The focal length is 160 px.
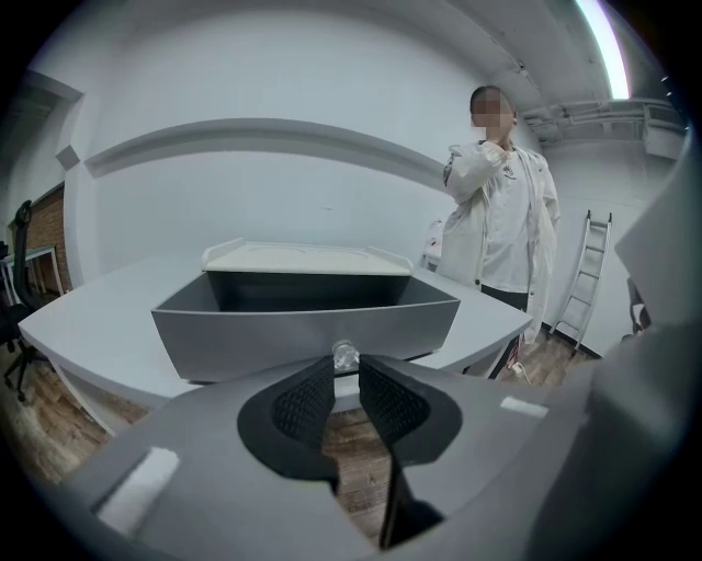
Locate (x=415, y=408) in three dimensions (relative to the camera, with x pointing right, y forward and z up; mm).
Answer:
(28, 59, -56)

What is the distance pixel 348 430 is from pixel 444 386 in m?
0.86

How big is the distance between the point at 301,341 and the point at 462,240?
551mm

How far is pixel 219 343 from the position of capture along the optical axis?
97 millimetres

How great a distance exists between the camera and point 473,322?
0.23m

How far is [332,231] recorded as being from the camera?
1136mm

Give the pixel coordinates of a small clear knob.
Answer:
(346, 352)

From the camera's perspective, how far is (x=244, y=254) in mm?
180

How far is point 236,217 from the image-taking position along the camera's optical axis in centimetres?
91.7

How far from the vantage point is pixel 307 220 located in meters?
1.06

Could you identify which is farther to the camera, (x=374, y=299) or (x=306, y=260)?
(x=374, y=299)

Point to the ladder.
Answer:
(579,273)

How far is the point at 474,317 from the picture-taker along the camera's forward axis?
0.808 feet

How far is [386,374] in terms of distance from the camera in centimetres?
8.0

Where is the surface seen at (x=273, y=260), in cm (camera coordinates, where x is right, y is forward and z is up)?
(-8.5, 17.1, 2.2)

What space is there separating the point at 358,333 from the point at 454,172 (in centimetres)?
58.1

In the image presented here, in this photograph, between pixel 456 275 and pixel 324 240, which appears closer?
pixel 456 275

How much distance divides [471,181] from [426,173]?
3.298 feet

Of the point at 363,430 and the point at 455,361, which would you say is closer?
the point at 455,361
